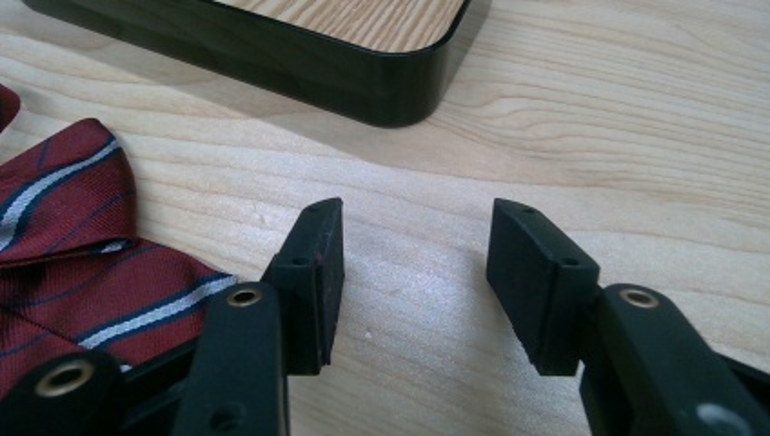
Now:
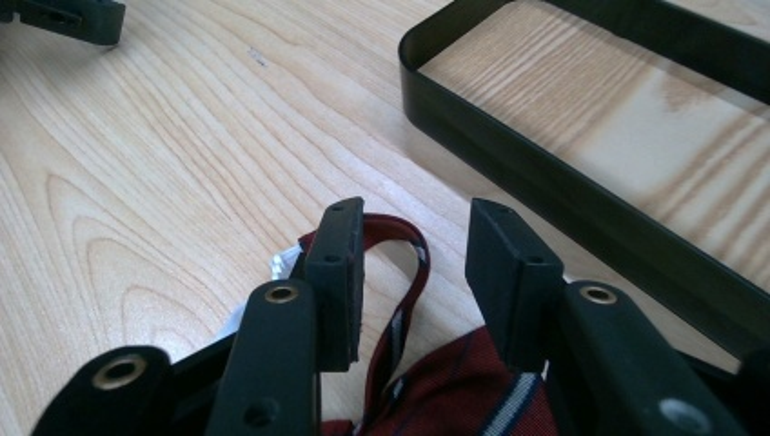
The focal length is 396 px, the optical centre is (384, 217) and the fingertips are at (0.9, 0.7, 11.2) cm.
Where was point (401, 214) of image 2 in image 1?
[6, 78]
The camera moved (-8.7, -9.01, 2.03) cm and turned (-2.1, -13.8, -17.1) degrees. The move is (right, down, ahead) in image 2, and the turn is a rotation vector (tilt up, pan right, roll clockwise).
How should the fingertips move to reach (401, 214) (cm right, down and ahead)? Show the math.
Match in image 1: (6, 78)
Lens distortion: small
Without the rotation = (6, 78) rotated by (2.1, 13.8, 17.1) degrees = (199, 7)
Shift in y = 7 - 214 = -207 px
Pixels from centre = 7 - 217 = -210 px
Depth = (focal length × move down - pixels from centre × move ahead) / shift = (396 × (-9.01) - (-210) × 2.03) / (-207) = (-3567.96 - (-426.3)) / (-207) = -3141.66 / (-207) = 15.2 cm
Right of the camera = (x - centre x) × depth / focal length = (401 - 384) × 15.2 / 396 = 0.7 cm
Down from the camera = (y - centre y) × depth / focal length = (214 - 217) × 15.2 / 396 = -0.1 cm
Offset = (right, down, depth) - fingertips = (0.7, -0.1, 15.2) - (0.9, 0.7, 11.2) = (-0.2, -0.8, 4.0) cm
Between the fingers? no
